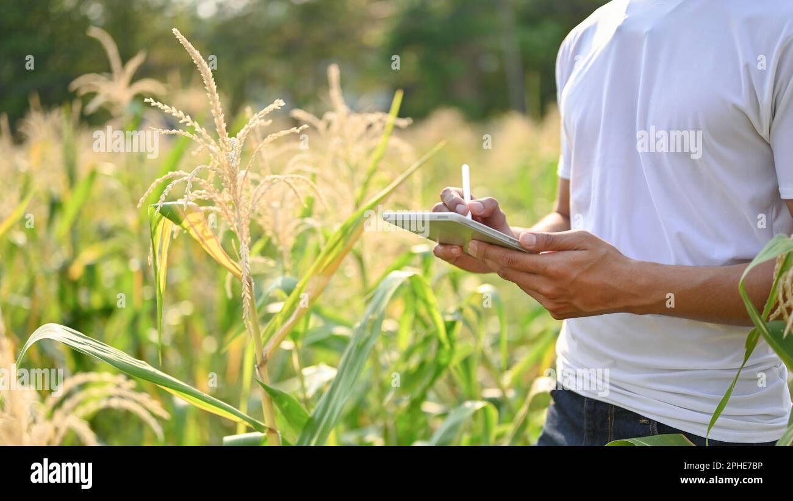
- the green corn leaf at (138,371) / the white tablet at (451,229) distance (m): 0.4
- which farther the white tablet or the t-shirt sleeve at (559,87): t-shirt sleeve
